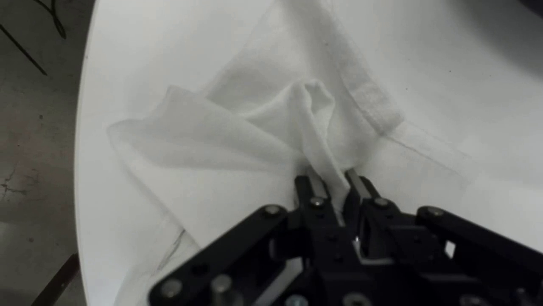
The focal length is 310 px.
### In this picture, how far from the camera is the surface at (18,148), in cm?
approx. 93.7 centimetres

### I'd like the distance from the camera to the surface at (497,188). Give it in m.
approx. 0.214 metres

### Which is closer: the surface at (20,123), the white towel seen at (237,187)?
the white towel seen at (237,187)

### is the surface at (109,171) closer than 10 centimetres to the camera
no

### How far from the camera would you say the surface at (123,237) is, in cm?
approx. 19.5 centimetres

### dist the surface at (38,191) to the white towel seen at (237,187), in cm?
approx. 105.1 centimetres

